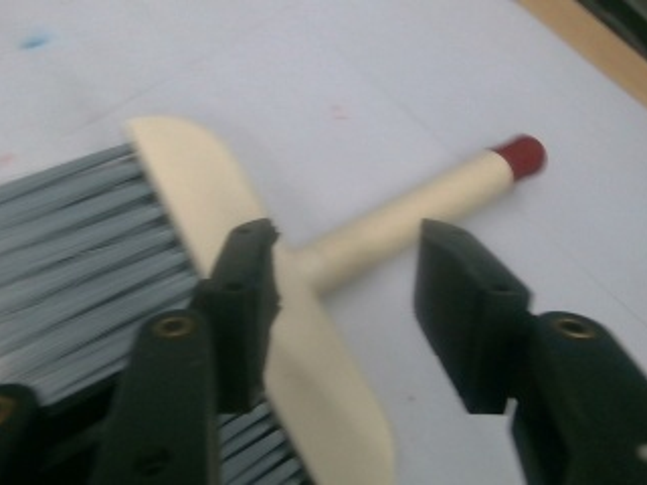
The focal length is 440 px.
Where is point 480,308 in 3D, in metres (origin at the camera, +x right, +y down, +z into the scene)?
(0.027, 0.011, 0.076)

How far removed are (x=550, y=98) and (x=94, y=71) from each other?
0.258m

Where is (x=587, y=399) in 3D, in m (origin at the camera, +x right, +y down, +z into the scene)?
(0.033, 0.020, 0.056)

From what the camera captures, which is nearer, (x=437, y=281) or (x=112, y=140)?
(x=437, y=281)

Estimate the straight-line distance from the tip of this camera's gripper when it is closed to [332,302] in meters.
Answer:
0.070

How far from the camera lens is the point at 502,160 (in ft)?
0.726

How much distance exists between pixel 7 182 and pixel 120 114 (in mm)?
51

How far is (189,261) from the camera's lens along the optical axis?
0.545 feet

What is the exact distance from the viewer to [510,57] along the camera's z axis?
28.0cm

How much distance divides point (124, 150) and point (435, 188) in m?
0.138

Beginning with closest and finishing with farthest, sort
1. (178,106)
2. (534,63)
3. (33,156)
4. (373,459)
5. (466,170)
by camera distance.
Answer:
(373,459) < (33,156) < (178,106) < (466,170) < (534,63)

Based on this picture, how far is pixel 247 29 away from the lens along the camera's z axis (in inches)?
8.76

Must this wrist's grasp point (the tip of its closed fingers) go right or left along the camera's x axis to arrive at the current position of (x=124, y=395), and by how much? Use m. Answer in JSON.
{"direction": "left", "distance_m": 0.031}

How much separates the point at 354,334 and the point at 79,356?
100mm

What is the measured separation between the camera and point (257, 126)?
202mm

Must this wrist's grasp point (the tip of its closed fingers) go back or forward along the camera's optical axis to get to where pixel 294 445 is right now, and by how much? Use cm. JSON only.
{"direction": "forward", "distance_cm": 2.6}

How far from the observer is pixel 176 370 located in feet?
0.201

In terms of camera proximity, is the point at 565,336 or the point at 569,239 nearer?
the point at 565,336

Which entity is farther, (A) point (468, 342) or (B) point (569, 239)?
(B) point (569, 239)

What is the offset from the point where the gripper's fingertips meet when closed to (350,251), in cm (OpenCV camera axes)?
(0.6, -0.3, 7.7)

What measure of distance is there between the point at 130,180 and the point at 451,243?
0.134 metres

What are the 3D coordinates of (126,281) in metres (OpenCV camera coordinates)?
(-0.072, 0.014, 0.158)

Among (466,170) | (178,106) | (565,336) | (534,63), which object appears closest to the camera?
(565,336)

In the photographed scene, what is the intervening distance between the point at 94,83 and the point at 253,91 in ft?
0.228

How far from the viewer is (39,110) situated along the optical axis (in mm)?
173

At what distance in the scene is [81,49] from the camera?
189mm

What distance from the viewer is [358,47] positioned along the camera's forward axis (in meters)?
0.242
